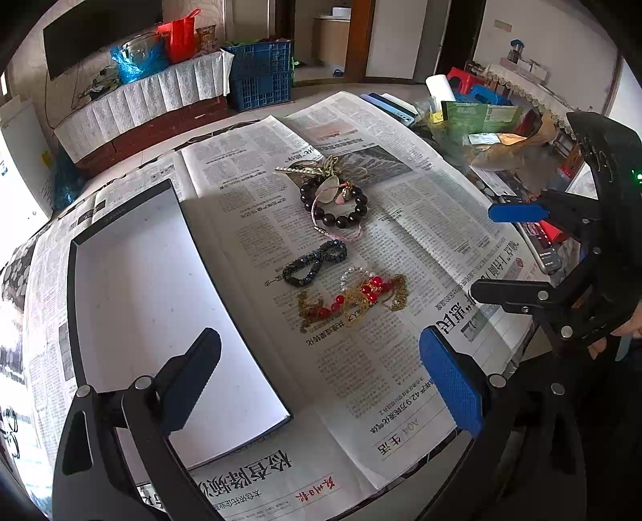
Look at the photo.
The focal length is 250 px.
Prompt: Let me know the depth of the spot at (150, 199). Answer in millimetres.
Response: around 254 millimetres

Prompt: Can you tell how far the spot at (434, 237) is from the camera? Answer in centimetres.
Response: around 26.9 centimetres

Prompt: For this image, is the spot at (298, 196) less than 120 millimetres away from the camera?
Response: no

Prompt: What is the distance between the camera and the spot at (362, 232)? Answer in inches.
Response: around 10.7 inches

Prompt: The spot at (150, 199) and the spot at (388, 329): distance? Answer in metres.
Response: around 0.312 metres

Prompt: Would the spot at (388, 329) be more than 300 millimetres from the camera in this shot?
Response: no

